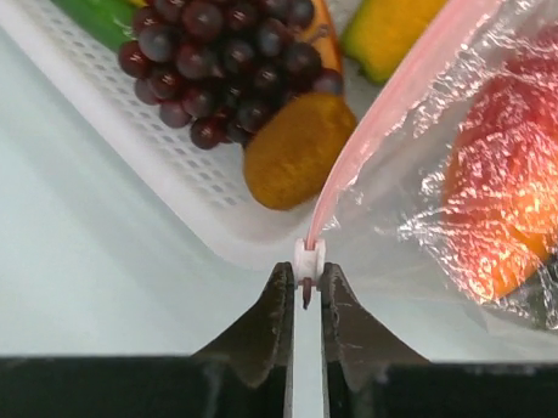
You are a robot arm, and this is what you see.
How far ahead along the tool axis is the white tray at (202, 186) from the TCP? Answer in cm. about 9.6 cm
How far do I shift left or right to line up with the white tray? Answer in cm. 5.9 cm left
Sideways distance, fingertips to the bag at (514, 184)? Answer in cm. 8.2 cm right
